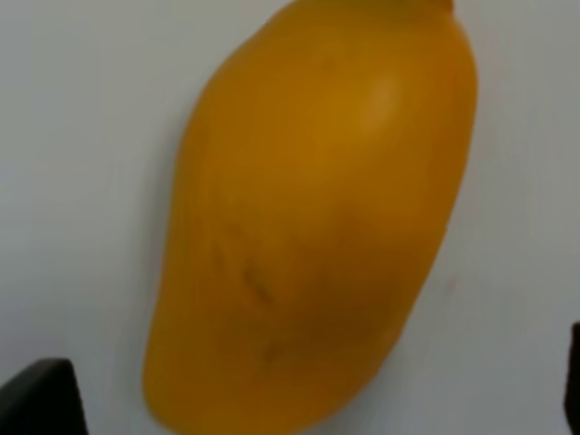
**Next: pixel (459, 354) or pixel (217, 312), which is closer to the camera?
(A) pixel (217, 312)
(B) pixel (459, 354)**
(A) pixel (217, 312)

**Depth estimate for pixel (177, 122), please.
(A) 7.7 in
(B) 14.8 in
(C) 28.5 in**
(A) 7.7 in

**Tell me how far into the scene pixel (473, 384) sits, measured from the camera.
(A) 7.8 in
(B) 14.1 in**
(A) 7.8 in

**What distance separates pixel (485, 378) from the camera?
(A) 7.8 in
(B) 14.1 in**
(A) 7.8 in

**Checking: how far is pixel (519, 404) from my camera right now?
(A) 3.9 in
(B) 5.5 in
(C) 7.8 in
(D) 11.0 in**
(C) 7.8 in

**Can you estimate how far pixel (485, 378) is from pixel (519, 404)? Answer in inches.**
0.5 in

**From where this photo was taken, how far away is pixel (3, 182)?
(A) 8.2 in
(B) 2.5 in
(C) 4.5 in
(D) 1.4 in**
(A) 8.2 in

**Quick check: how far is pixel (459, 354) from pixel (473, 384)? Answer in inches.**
0.4 in

